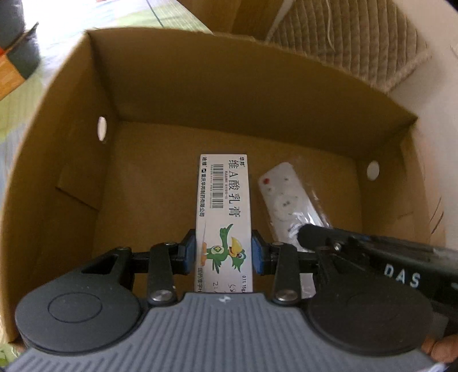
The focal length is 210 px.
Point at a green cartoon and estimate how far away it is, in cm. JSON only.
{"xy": [217, 253], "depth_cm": 13.1}
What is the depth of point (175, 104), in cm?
18.8
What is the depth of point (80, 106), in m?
0.123
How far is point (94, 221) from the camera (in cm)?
17.4
